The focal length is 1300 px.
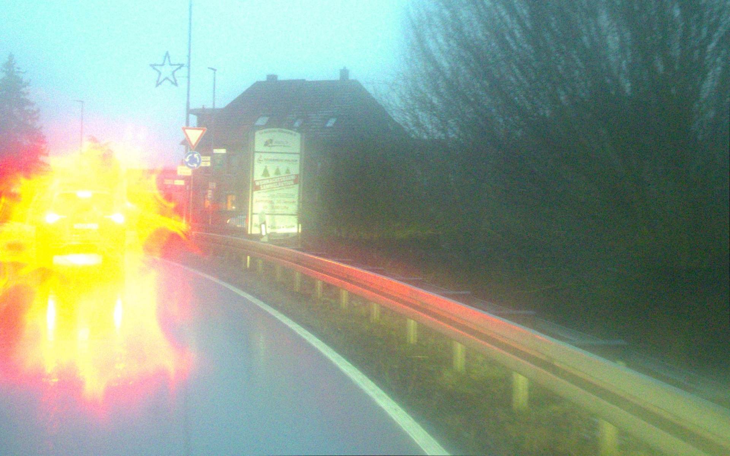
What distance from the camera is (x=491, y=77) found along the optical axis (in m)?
14.3

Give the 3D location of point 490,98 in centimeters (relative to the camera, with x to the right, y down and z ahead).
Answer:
(137, -133, 1395)

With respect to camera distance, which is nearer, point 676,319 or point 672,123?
point 672,123

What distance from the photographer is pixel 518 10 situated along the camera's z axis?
46.9 feet

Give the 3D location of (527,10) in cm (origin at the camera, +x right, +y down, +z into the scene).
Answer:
(181, -231, 1425)

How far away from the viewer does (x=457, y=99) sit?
49.2 ft

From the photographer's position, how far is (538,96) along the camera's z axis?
1589 centimetres

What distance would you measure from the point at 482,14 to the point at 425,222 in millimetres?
9204

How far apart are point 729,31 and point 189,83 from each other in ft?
99.5

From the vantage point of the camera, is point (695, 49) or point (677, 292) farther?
point (677, 292)

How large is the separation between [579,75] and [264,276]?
33.9 ft

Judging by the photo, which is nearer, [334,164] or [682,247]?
[682,247]

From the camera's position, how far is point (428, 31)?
15168mm

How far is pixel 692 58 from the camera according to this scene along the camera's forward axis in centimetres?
1517

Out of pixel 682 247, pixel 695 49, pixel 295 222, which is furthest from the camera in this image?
pixel 295 222

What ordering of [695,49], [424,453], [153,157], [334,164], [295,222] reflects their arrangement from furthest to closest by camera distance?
[153,157], [295,222], [334,164], [695,49], [424,453]

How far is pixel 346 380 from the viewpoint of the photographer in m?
11.6

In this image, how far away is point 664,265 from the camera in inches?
593

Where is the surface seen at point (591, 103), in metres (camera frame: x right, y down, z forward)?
(2.54, -1.33, 14.49)

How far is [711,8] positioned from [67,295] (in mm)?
18272

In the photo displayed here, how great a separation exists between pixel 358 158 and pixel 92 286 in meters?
7.98

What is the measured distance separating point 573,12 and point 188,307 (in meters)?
32.1

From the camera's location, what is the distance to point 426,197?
2268 centimetres
